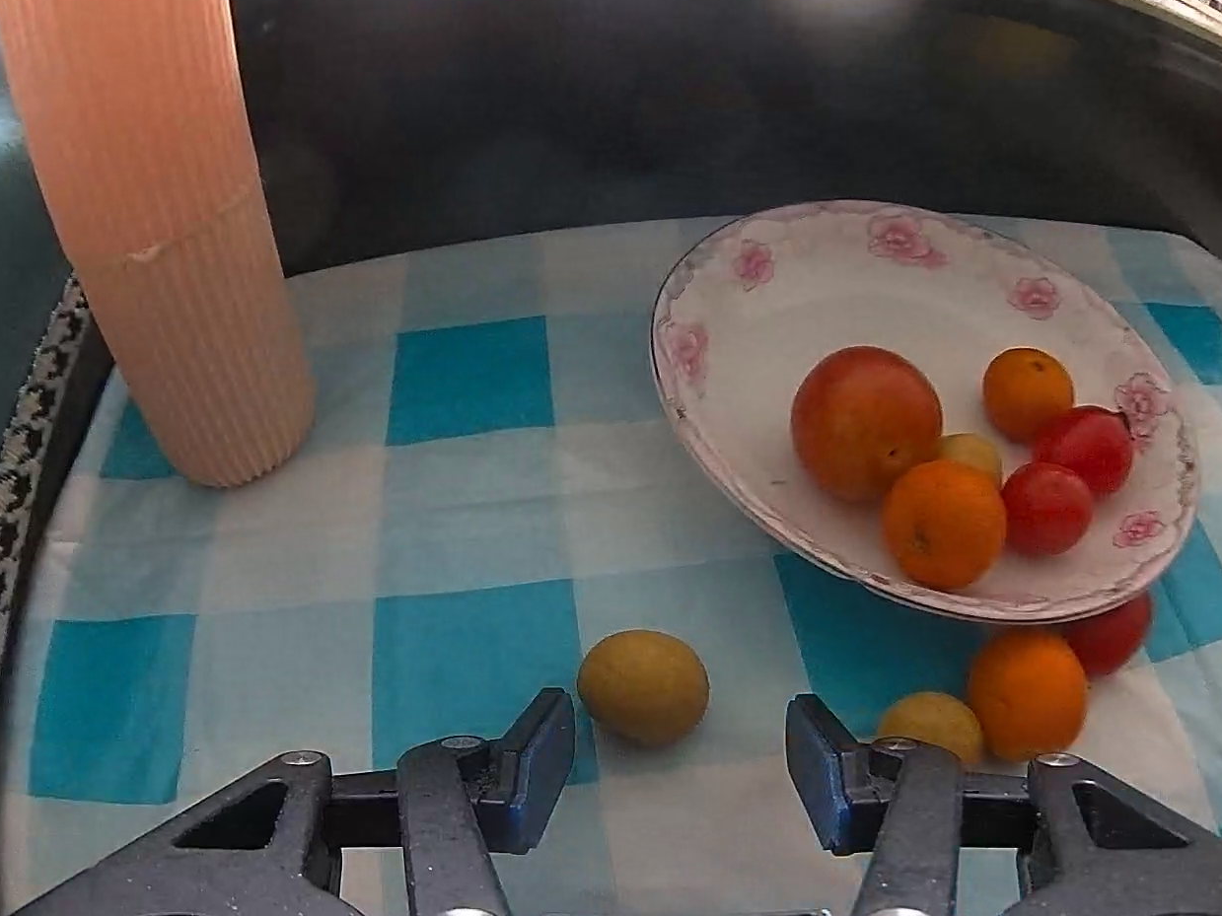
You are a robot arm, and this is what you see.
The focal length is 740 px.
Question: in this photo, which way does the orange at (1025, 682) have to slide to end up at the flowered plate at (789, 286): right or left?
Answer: Left.

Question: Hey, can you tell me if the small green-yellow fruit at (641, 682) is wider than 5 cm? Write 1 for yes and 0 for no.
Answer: 0

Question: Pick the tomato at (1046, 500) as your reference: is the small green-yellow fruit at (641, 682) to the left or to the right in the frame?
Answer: Left.

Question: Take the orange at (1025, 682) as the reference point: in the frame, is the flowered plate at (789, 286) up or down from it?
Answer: Up.

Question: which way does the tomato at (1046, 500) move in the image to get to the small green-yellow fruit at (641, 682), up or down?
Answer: Down.

